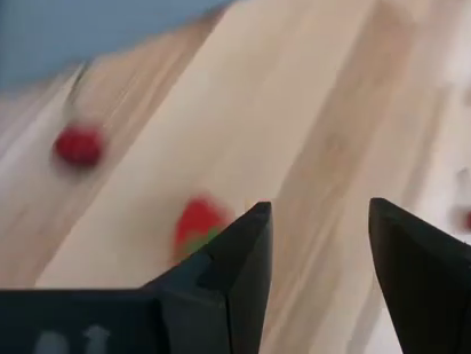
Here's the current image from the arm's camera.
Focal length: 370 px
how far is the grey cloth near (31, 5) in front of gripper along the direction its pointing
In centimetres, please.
10.1
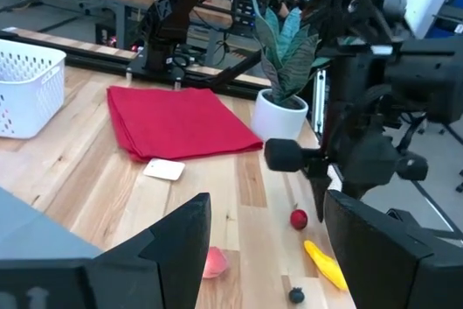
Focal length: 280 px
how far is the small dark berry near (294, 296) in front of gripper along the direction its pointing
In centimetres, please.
11.4
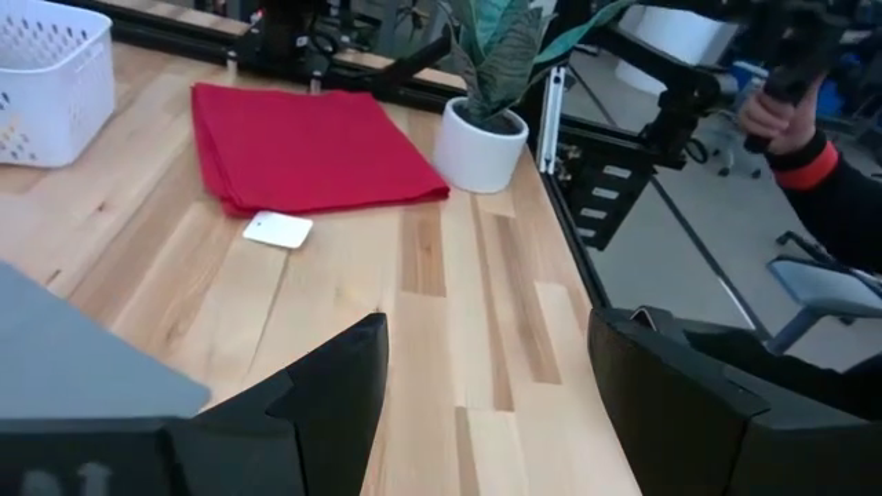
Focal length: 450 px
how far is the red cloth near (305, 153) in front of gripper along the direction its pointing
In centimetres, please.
37.4
